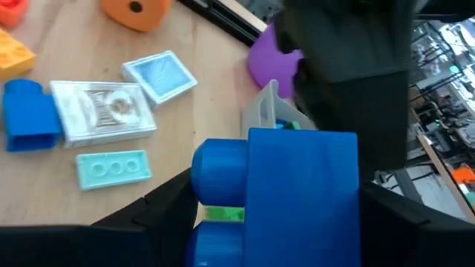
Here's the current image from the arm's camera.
In 3D, how far are the fingertips from the blue brick at 286,194? (Unit: m)
0.029 metres.
